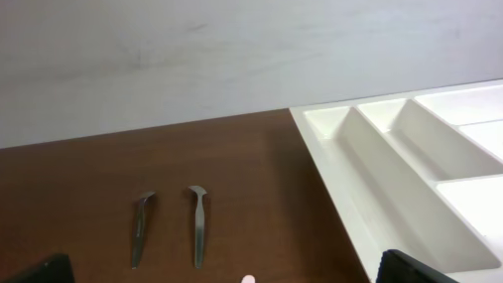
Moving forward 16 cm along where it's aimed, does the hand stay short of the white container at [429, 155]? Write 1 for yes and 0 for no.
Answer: 1
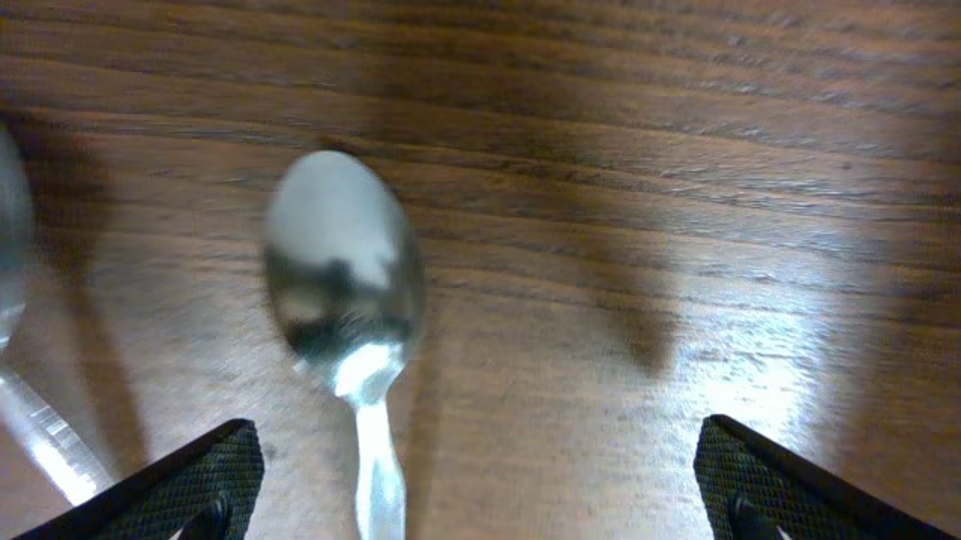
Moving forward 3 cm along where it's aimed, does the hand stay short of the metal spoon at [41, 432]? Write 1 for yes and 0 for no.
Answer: 0
